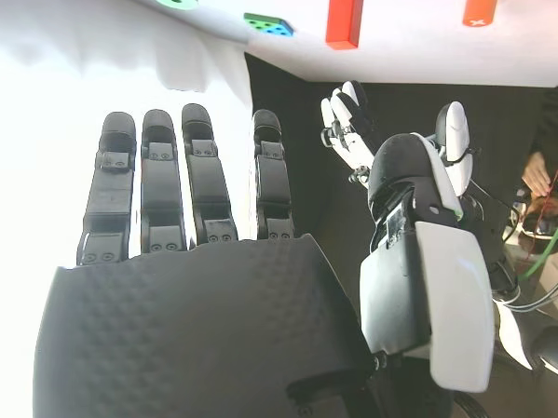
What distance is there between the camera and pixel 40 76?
1.130 feet

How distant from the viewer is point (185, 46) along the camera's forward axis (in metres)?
0.505

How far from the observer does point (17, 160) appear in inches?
13.46

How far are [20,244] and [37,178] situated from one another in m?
0.087

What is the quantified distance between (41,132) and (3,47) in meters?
0.095

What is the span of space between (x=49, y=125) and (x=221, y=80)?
0.303 meters

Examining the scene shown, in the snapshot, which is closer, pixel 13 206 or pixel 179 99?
pixel 13 206

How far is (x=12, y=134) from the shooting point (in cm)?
33.4

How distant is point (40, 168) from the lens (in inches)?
14.28

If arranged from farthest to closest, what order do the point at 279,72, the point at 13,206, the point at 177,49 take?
the point at 279,72, the point at 177,49, the point at 13,206

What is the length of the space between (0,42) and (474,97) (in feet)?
3.302

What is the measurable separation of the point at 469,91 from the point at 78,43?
0.921 meters

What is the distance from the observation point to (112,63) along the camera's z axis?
40.6cm

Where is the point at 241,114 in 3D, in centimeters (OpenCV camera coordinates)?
(-7.4, -18.6, 60.3)

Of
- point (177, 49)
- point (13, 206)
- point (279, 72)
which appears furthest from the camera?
point (279, 72)

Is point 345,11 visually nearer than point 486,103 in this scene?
Yes

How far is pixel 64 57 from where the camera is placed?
0.362 m

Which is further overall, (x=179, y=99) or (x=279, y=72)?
(x=279, y=72)

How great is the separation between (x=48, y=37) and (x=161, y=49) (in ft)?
0.512

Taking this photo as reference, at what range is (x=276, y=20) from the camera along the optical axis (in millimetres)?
484

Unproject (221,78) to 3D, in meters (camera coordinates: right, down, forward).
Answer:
(-0.108, -0.243, 0.567)

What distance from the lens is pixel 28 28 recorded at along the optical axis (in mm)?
330

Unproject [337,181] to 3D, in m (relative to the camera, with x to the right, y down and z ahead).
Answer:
(0.178, -0.084, 0.915)
